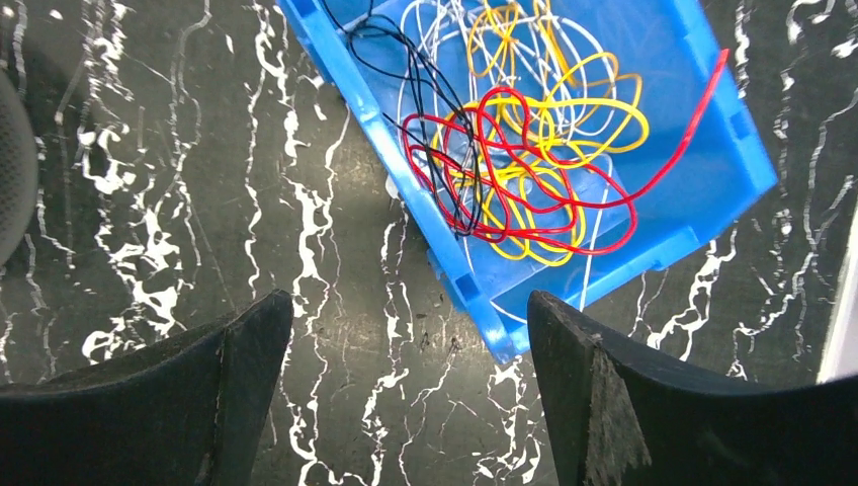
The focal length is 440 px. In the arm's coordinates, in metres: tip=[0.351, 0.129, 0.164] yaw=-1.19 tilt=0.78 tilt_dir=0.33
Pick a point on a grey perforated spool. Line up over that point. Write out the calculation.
Grey perforated spool: at (19, 164)
Where the gripper would land: (403, 252)
Gap right in the picture ≈ -0.238 m
Gap up in the picture ≈ 0.060 m
Picture right, in the arm's axes = (cos(yaw), sin(yaw)) = (cos(-1.19), sin(-1.19)) = (0.372, -0.928)
Picture up, in the arm's axes = (-sin(yaw), cos(yaw)) = (0.928, 0.372)
Move = gap right × picture right + gap up × picture up = -0.238 × (0.372, -0.928) + 0.060 × (0.928, 0.372) = (-0.033, 0.243) m
Goal = tip + move = (0.351, 0.129) + (-0.033, 0.243) = (0.318, 0.372) m
Length of the move = √((-0.033)² + 0.243²) = 0.245 m
Lined up to begin with (within 0.02 m)? 0.245 ≥ 0.02, so no
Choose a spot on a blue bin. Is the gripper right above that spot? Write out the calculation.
Blue bin: at (654, 30)
Where the gripper would land: (403, 252)
Gap right in the picture ≈ 0.119 m
Gap up in the picture ≈ 0.113 m
Picture right, in the arm's axes = (cos(yaw), sin(yaw)) = (cos(-1.19), sin(-1.19)) = (0.372, -0.928)
Picture up, in the arm's axes = (-sin(yaw), cos(yaw)) = (0.928, 0.372)
Move = gap right × picture right + gap up × picture up = 0.119 × (0.372, -0.928) + 0.113 × (0.928, 0.372) = (0.149, -0.068) m
Goal = tip + move = (0.351, 0.129) + (0.149, -0.068) = (0.500, 0.061) m
Length of the move = √(0.149² + (-0.068)²) = 0.164 m
Lined up (within 0.02 m)? 0.164 ≥ 0.02, so no
